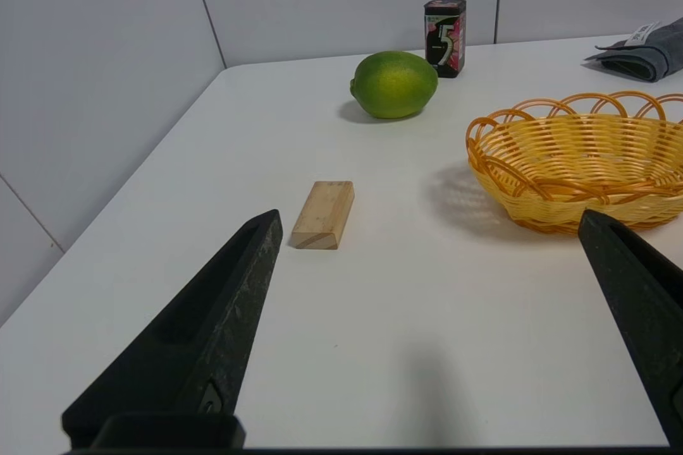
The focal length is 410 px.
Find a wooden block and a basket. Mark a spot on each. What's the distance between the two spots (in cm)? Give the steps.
Wooden block: at (328, 204), depth ≈ 28.9 cm
Basket: at (634, 166), depth ≈ 30.1 cm
Gap across the image ≈ 22.7 cm
Depth gap = 30.1 - 28.9 = 1.2 cm
Distance = √(gap across the image² + depth gap²) = √(22.7² + 1.2²) = 22.7 cm
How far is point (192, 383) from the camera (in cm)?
6.9
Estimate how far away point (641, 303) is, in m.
0.092
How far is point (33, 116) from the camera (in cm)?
29.3
